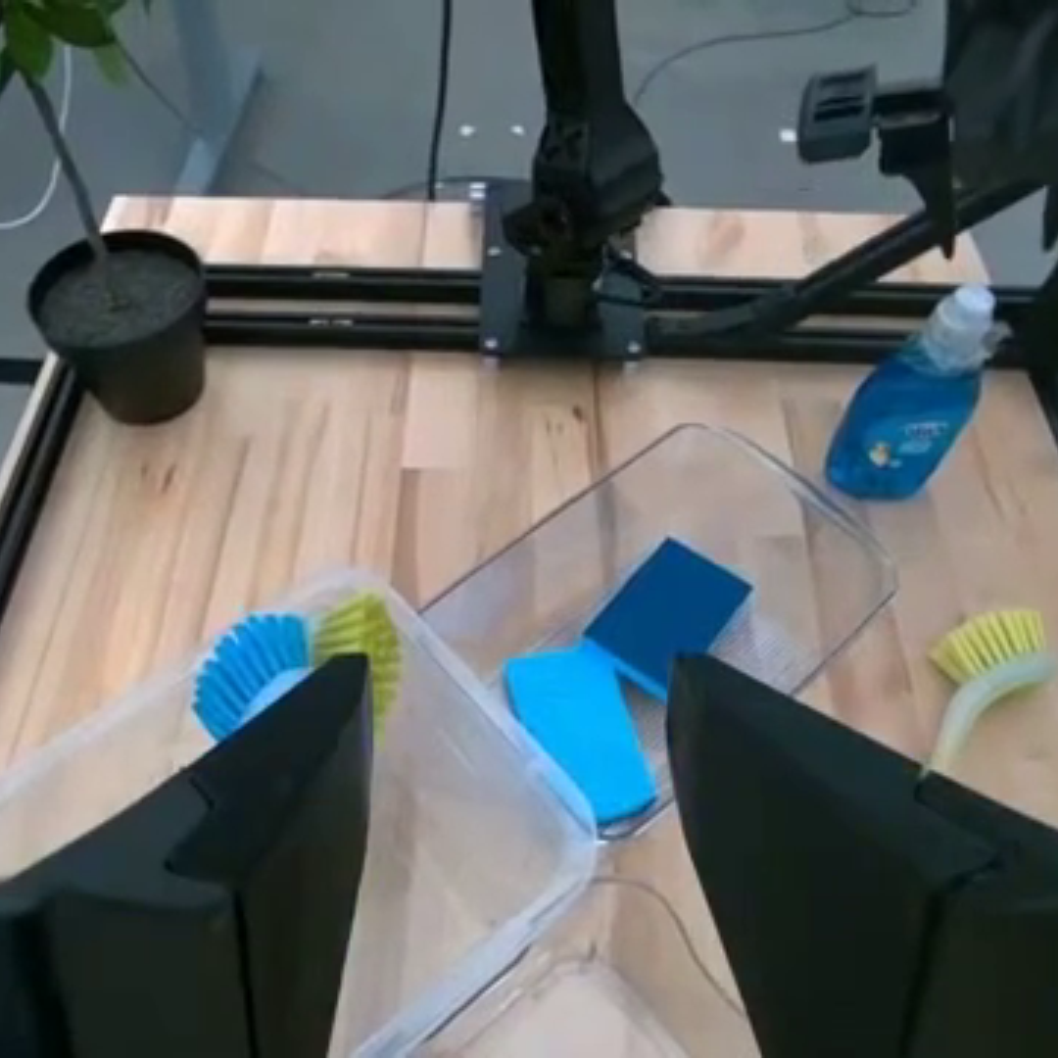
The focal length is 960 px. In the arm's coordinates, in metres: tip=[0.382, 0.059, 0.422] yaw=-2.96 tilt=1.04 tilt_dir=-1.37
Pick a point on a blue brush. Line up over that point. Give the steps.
Blue brush: pixel (260, 659)
Going straight down, the gripper lands: below the picture
Gap right in the picture ≈ -0.096 m
Gap up in the picture ≈ 0.165 m
Picture right, in the arm's axes = (cos(yaw), sin(yaw)) = (cos(-2.96), sin(-2.96)) = (-0.984, -0.181)
Picture up, in the arm's axes = (-sin(yaw), cos(yaw)) = (0.181, -0.984)
Move = gap right × picture right + gap up × picture up = -0.096 × (-0.984, -0.181) + 0.165 × (0.181, -0.984) = (0.124, -0.145) m
New position = tip + move = (0.382, 0.059) + (0.124, -0.145) = (0.506, -0.086) m
Length of the move = √(0.124² + (-0.145)²) = 0.191 m
Already lined up (within 0.02 m)? 0.191 ≥ 0.02, so no
